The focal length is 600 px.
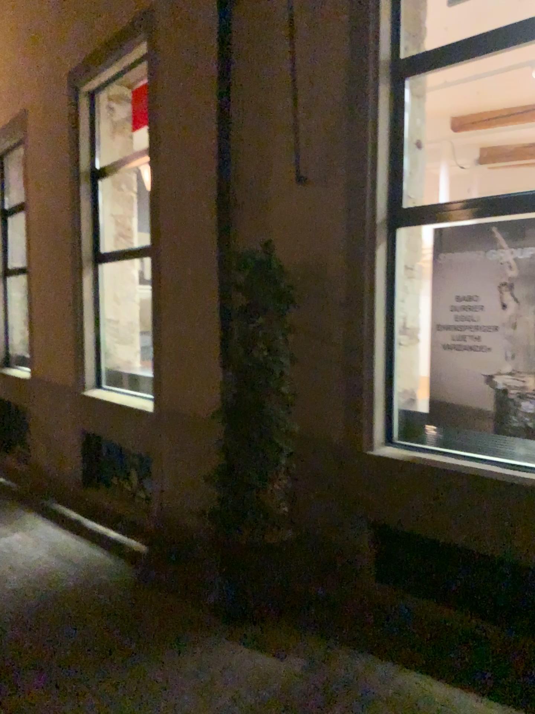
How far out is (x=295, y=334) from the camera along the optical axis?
12.0 feet

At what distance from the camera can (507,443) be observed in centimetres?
315

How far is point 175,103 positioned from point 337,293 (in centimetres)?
211

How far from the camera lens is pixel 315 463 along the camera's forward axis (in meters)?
3.71

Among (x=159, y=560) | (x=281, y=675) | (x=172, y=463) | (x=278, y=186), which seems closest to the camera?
(x=281, y=675)

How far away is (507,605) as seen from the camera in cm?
315

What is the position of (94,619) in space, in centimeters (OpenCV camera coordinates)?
(-100, 157, 348)

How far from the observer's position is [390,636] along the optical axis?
123 inches

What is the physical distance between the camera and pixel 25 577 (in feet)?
13.4

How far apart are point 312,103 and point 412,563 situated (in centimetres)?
278

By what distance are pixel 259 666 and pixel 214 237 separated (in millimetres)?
2695

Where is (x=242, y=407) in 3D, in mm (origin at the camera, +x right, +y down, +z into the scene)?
(-137, 332, 3426)

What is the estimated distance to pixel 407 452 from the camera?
3428 millimetres

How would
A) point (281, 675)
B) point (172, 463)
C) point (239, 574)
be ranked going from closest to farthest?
point (281, 675) < point (239, 574) < point (172, 463)

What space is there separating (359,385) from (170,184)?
2260 mm

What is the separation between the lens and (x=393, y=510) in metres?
3.39

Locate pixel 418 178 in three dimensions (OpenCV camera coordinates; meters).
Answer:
(1.02, -1.15, 4.05)

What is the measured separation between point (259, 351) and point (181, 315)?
1316mm

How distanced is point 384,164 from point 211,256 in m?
1.46

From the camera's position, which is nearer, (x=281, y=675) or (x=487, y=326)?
(x=281, y=675)

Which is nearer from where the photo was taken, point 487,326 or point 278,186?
point 487,326

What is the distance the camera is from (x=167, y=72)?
4613 mm
